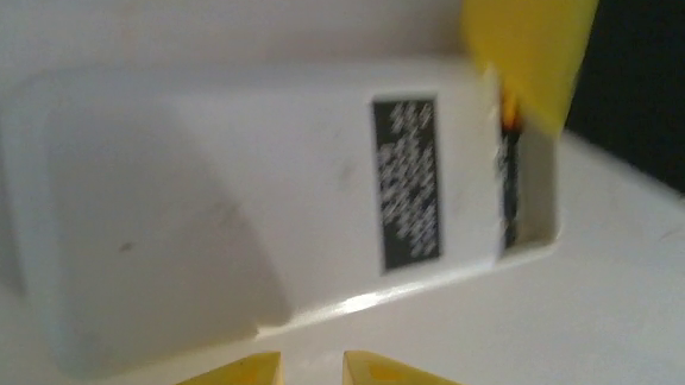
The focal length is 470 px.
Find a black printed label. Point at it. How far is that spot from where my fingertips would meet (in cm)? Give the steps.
Where the fingertips would meet: at (312, 374), depth ≈ 9.4 cm
Black printed label: at (403, 122), depth ≈ 9.8 cm
Ahead = object depth - fingertip depth = 9.8 - 9.4 = 0.4 cm
Right of the fingertips ≈ 1.9 cm
Down from the fingertips ≈ -5.1 cm
Distance = sqrt(ahead^2 + right^2 + down^2) = sqrt(0.4^2 + 1.9^2 + (-5.1)^2) = 5.5 cm
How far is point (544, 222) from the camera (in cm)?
13.1
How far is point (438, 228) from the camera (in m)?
0.10
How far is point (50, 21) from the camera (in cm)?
8.3
